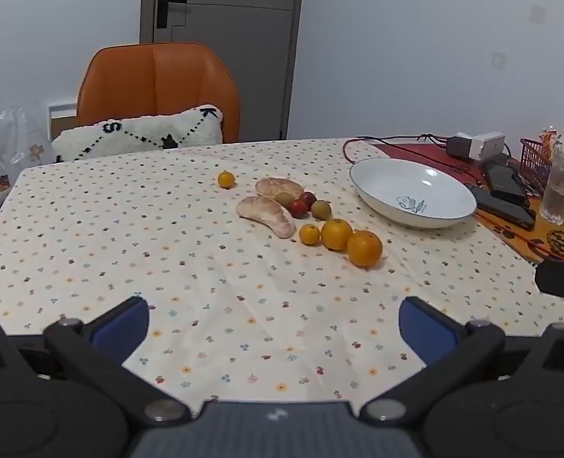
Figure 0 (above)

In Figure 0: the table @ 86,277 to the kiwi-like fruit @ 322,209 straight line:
31.0 centimetres.
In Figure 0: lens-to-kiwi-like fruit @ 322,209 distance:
50.8 centimetres.
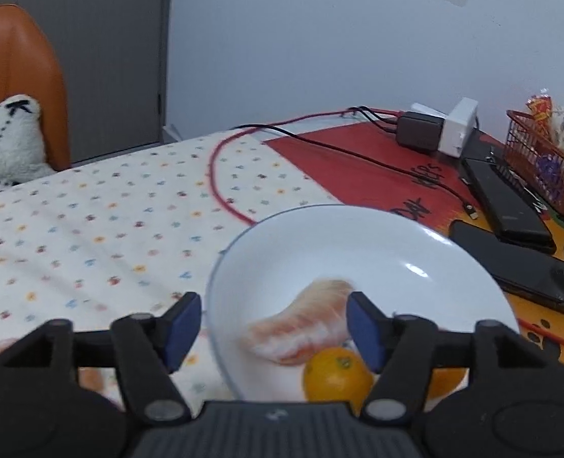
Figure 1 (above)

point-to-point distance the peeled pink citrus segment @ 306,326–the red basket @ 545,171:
48.0 centimetres.
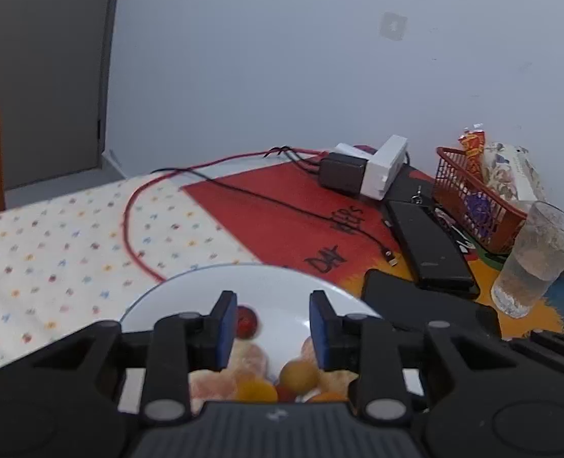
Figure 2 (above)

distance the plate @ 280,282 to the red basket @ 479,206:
37.8 centimetres.
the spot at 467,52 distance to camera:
59.3 centimetres.
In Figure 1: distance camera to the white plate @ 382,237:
29.2 centimetres.
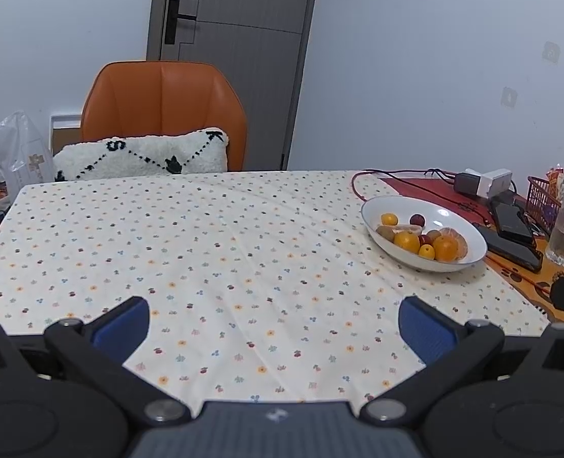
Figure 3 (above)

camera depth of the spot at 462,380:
7.1 centimetres.
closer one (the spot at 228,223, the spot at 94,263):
The spot at 94,263.
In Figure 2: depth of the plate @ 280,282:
30.0 centimetres.
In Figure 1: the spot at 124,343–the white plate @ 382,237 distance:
24.0 centimetres.
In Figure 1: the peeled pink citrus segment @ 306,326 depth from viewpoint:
21.8 centimetres.
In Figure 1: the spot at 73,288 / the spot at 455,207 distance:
39.5 centimetres.
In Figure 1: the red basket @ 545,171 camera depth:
46.8 centimetres.
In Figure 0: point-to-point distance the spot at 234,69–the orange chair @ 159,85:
106.1 centimetres.
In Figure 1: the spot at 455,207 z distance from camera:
40.8 centimetres.
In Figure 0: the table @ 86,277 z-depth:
36.3 centimetres.
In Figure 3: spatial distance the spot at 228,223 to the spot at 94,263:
20.5 centimetres.
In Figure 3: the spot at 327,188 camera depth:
72.2 centimetres.
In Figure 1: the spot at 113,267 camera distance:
25.7 centimetres.
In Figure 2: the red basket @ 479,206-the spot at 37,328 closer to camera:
The spot at 37,328.
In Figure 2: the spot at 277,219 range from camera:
44.2 centimetres.
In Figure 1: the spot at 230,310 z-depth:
21.5 centimetres.
